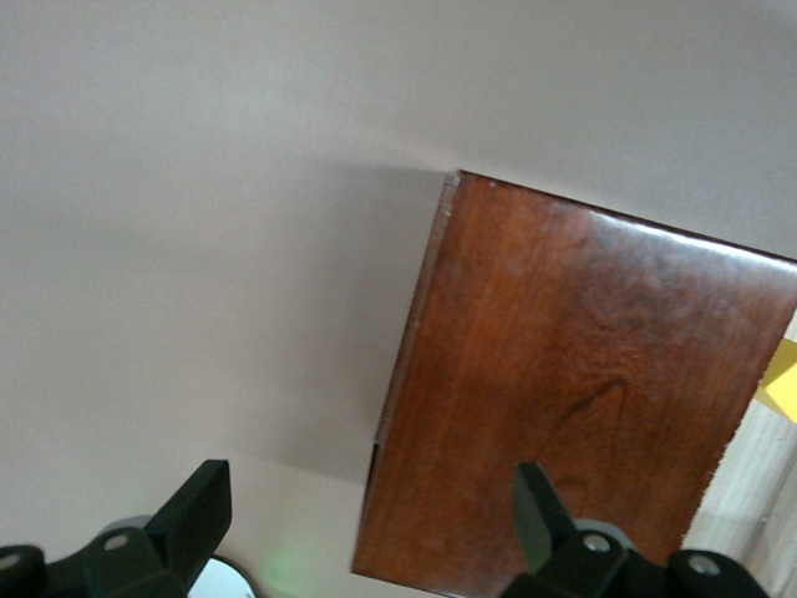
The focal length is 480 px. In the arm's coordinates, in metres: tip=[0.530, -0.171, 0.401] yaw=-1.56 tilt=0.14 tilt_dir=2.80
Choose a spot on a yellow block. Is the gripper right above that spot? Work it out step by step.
Yellow block: pixel (776, 393)
Spot straight below the gripper: (410, 282)
Error right in the picture ≈ 0.306 m
Error up in the picture ≈ -0.065 m
Picture right, in the arm's axes = (cos(yaw), sin(yaw)) = (cos(-1.56), sin(-1.56)) = (0.011, -1.000)
Picture up, in the arm's axes = (-sin(yaw), cos(yaw)) = (1.000, 0.011)
Move = error right · picture right + error up · picture up = 0.306 · (0.011, -1.000) + (-0.065) · (1.000, 0.011) = (-0.062, -0.307) m
Goal = tip + move = (0.530, -0.171) + (-0.062, -0.307) = (0.468, -0.478) m
Length of the move = √((-0.062)² + (-0.307)²) = 0.313 m
Lined up (within 0.02 m)? 0.313 ≥ 0.02, so no
